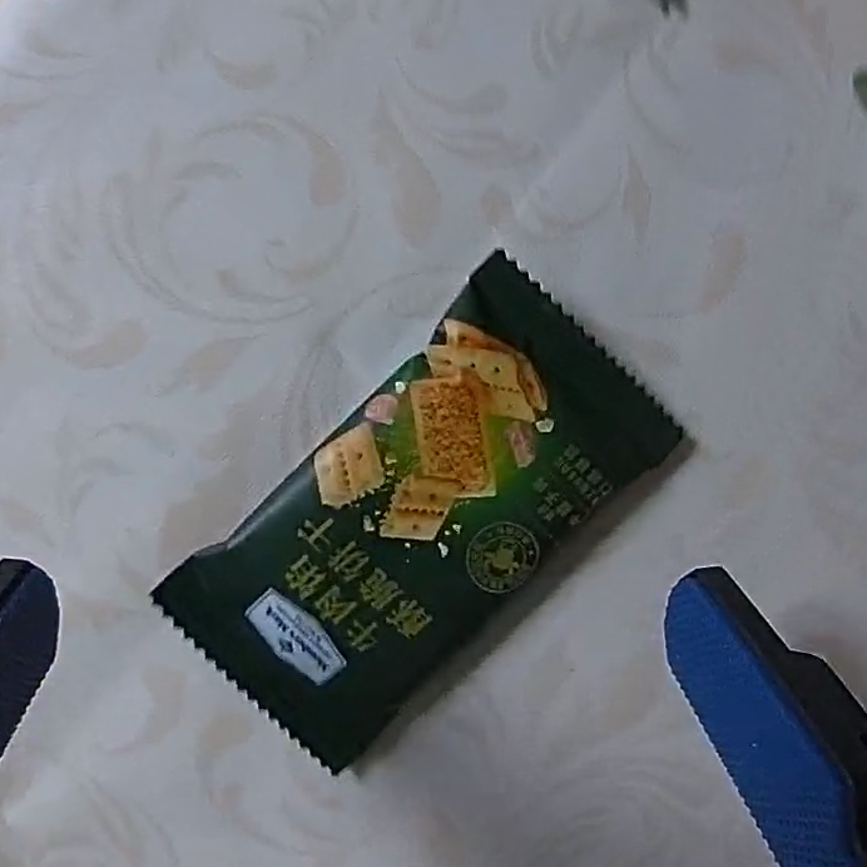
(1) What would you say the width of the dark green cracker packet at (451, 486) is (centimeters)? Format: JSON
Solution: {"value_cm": 4.5}
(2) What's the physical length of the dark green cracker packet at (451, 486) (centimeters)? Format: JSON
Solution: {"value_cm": 9.3}
